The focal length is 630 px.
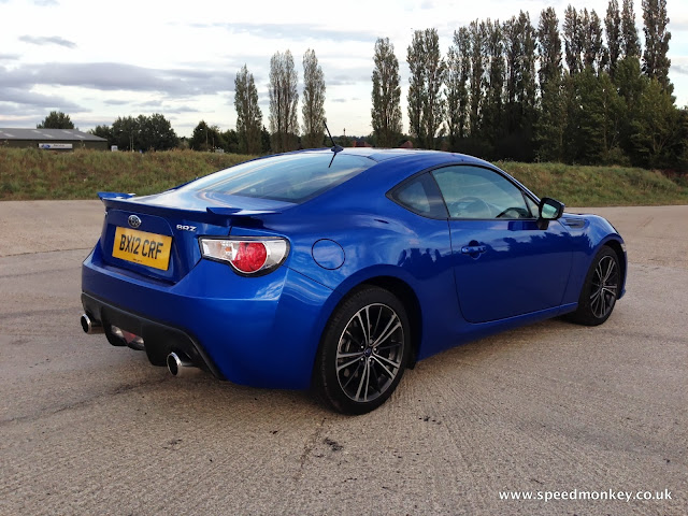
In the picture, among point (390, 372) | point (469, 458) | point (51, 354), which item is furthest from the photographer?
point (51, 354)

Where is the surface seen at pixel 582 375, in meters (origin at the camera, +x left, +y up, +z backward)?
(-1.50, -0.74, -3.97)

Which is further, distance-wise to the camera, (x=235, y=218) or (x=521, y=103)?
(x=521, y=103)

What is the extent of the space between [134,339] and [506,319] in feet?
7.60

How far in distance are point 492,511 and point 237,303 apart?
4.45 ft

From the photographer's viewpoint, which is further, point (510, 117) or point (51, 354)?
point (510, 117)

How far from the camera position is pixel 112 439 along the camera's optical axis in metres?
2.95

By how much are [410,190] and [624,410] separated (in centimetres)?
167

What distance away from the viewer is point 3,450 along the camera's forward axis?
2812 millimetres

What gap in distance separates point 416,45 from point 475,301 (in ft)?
162

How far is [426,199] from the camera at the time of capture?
369 cm

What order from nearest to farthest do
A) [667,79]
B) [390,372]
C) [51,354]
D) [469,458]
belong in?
[469,458]
[390,372]
[51,354]
[667,79]

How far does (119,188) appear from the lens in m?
19.0

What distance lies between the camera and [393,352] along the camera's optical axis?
11.2 feet

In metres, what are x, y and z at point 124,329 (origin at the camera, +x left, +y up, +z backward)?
(1.12, -0.37, -3.23)

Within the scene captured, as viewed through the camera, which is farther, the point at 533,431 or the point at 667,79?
the point at 667,79

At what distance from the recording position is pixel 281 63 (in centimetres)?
4950

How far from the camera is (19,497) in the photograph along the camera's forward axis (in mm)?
2426

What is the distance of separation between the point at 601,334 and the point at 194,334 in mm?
3381

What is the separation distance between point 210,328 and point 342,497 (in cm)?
94

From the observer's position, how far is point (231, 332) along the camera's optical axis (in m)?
2.84

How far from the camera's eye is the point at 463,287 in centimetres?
371

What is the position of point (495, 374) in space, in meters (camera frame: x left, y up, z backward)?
(-0.95, -0.73, -3.96)
